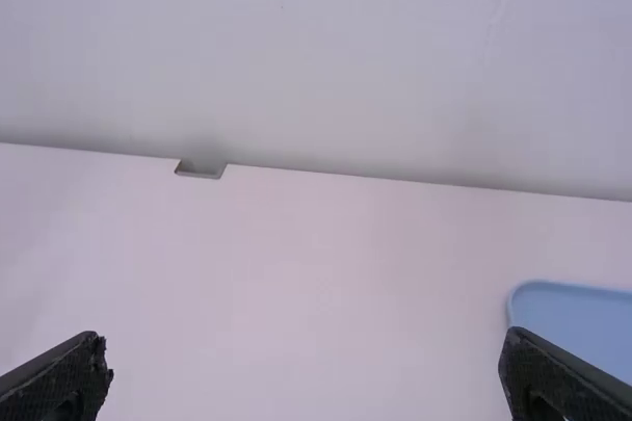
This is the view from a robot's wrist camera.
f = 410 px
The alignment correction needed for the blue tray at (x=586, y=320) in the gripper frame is 26 cm to the right and 18 cm down.
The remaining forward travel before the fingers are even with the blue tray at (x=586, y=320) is 21 cm.
